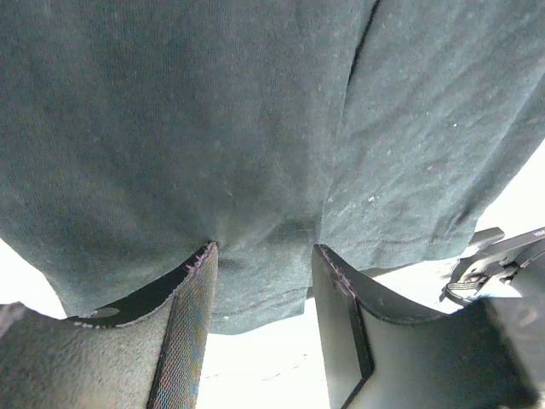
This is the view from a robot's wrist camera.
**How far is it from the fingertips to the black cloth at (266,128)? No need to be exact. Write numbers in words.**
five centimetres

